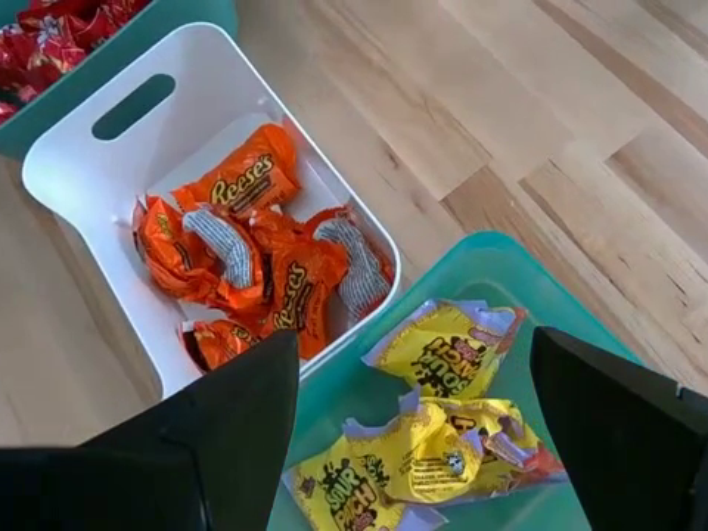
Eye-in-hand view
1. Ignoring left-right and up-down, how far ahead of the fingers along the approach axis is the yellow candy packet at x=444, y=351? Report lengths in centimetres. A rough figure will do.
12 cm
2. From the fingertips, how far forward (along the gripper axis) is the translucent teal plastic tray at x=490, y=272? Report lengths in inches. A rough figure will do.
6 in
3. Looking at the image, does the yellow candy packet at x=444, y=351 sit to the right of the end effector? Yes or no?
yes
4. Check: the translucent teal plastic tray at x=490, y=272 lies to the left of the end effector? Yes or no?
no
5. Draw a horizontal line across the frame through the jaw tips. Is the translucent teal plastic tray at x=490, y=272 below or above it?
above
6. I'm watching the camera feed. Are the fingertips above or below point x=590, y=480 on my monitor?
above
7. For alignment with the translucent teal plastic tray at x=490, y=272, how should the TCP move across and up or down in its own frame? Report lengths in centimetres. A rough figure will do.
right by 5 cm, down by 4 cm
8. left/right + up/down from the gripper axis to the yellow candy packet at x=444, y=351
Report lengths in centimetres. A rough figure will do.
right by 2 cm, down by 7 cm
